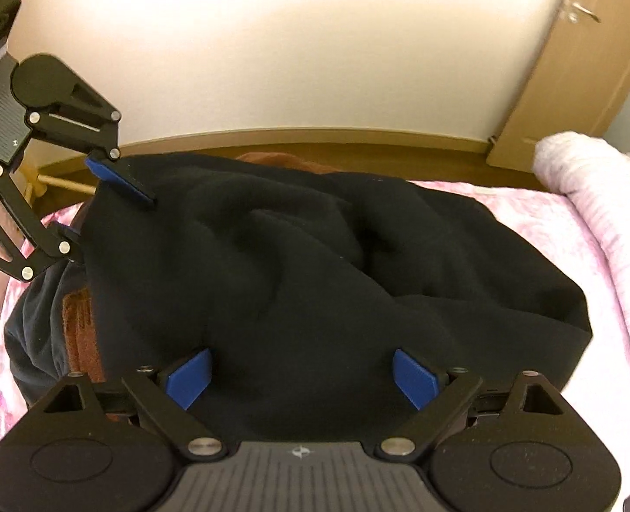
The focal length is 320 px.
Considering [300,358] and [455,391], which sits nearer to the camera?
[455,391]

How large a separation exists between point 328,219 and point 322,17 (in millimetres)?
863

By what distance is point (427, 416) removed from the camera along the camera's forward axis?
0.066 meters

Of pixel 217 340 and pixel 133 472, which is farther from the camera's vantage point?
pixel 217 340

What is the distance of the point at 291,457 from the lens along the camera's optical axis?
5.2cm

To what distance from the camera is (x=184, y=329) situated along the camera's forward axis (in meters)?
0.146

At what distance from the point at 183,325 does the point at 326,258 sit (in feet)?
0.259

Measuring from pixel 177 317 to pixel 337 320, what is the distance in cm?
7.8

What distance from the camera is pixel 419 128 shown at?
1.121 metres

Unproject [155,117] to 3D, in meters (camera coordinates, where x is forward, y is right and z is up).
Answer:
(0.969, -0.543, 0.492)

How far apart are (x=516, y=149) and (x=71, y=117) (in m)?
1.421

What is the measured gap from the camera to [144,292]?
0.149 m

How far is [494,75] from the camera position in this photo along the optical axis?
90.2 centimetres

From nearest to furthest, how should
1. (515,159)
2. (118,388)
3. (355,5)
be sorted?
(118,388)
(355,5)
(515,159)

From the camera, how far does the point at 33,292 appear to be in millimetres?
210

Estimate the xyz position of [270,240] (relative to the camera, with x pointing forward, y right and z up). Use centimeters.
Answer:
(16.8, -2.3, 0.8)

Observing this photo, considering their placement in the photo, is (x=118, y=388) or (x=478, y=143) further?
(x=478, y=143)

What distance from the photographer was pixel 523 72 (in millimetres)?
870

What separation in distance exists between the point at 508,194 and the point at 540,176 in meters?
0.126

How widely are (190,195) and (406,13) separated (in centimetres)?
95.1

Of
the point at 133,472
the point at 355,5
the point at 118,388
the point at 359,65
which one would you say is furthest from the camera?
the point at 359,65

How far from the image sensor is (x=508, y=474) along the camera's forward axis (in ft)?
0.141

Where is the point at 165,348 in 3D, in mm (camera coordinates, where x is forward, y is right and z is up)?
(142, -72, -44)
